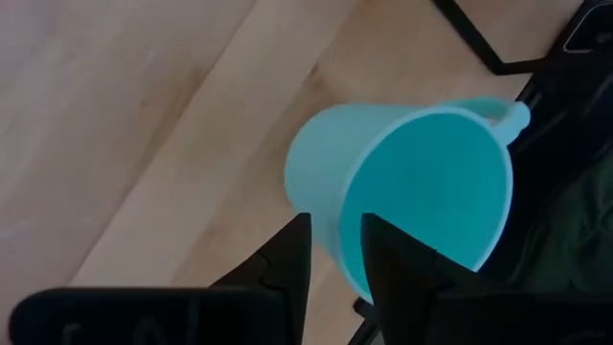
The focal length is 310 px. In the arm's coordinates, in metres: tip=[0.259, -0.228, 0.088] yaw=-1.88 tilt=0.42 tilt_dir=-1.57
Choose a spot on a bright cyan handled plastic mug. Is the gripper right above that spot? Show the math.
Bright cyan handled plastic mug: at (412, 187)
Spot straight below the gripper: (264, 174)
Gap right in the image ≈ 0.066 m
Gap up in the image ≈ -0.001 m
Image right, in the arm's axes = (cos(yaw), sin(yaw)) = (cos(-1.88), sin(-1.88)) = (-0.304, -0.953)
Image up, in the arm's axes = (-sin(yaw), cos(yaw)) = (0.953, -0.304)
Move = gap right × image right + gap up × image up = 0.066 × (-0.304, -0.953) + (-0.001) × (0.953, -0.304) = (-0.021, -0.063) m
Goal = tip + move = (0.259, -0.228) + (-0.021, -0.063) = (0.238, -0.291) m
Distance to move = √((-0.021)² + (-0.063)²) = 0.066 m
Lined up (within 0.02 m)? 0.066 ≥ 0.02, so no
